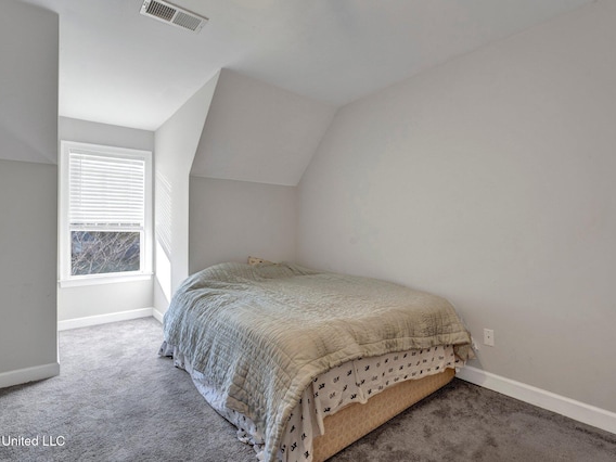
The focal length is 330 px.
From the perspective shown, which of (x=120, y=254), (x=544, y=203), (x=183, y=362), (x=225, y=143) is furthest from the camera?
(x=120, y=254)

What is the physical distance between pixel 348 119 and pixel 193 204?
1776 mm

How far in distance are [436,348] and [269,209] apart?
7.66 feet

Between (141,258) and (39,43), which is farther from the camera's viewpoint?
(141,258)

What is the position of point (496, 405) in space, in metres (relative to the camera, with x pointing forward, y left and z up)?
(2.08, -1.19, -1.10)

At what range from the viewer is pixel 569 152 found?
77.0 inches

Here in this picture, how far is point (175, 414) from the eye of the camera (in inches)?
78.7

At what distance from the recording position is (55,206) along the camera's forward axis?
2.44 metres

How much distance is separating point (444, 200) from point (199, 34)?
2.10 meters

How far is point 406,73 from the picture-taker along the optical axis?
8.97 ft

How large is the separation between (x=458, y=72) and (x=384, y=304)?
182 centimetres

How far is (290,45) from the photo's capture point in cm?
236

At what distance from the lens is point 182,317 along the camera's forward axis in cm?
256

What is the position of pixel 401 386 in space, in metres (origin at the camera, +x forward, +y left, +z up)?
(1.99, -0.57, -0.93)

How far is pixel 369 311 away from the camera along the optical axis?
200 centimetres

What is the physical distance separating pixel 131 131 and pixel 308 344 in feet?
12.1

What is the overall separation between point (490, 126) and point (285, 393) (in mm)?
2177

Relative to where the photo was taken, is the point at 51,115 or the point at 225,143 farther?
the point at 225,143

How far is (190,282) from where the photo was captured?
9.31 ft

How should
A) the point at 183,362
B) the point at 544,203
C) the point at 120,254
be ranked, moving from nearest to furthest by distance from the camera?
the point at 544,203 < the point at 183,362 < the point at 120,254

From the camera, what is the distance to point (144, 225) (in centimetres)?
413

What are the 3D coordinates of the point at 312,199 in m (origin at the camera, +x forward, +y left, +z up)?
(3.86, -0.06, 0.37)

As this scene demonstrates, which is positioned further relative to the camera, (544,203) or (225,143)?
(225,143)
